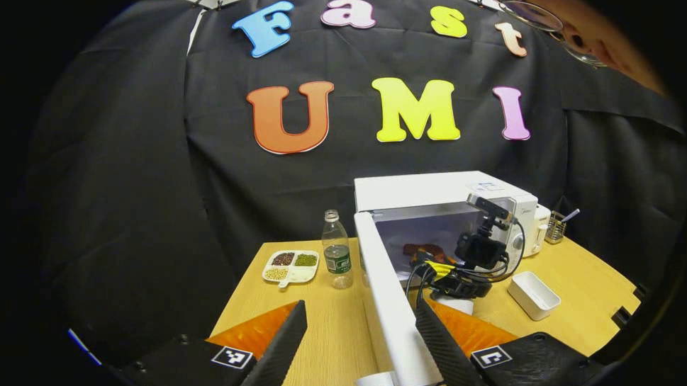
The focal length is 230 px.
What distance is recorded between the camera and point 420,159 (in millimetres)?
818

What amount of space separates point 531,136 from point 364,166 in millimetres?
819

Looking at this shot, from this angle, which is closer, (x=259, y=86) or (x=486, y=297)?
(x=486, y=297)

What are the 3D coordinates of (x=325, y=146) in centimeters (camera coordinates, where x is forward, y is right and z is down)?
(78.1, -6.4, -18.4)

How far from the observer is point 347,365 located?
0.283 metres

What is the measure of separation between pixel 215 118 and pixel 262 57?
313 mm

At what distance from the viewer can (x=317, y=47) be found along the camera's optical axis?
2.272 feet

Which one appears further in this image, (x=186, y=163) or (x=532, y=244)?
(x=186, y=163)

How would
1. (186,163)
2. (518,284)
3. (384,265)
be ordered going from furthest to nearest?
(186,163)
(518,284)
(384,265)

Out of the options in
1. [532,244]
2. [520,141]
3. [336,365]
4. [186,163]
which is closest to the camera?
[336,365]

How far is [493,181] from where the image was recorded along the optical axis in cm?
51.6

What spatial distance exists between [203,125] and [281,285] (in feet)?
2.169

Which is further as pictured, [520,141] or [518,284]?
[520,141]

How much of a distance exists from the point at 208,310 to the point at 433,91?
1325 millimetres

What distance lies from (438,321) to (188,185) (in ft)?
2.699

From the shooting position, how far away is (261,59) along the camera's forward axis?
67.2 cm

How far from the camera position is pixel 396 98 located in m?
0.771

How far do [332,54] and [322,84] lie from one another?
0.156 meters

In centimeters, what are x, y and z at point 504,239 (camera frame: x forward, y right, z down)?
(40.5, 35.8, 11.3)

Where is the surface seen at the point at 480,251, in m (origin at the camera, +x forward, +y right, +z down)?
(0.297, 0.213, 0.103)

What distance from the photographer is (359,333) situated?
361 millimetres

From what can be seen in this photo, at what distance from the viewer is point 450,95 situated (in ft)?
2.533

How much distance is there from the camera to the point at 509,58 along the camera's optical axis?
680mm
